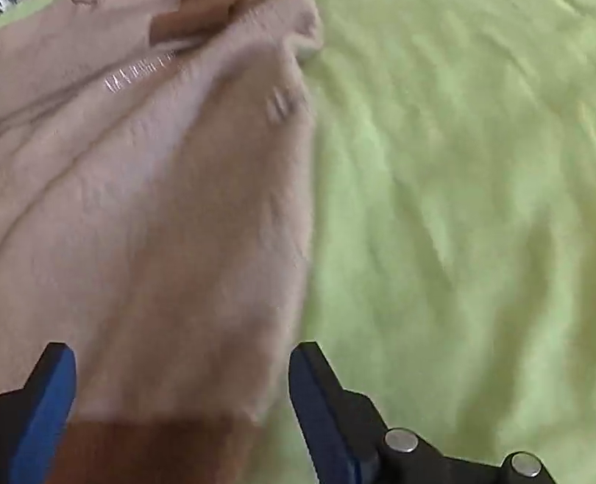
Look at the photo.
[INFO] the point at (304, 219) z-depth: 17.0 cm
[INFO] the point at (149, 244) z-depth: 22.1 cm
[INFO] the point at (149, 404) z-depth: 15.9 cm
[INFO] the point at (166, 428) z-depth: 14.9 cm
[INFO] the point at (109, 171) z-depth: 26.5 cm
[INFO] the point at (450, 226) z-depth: 15.4 cm
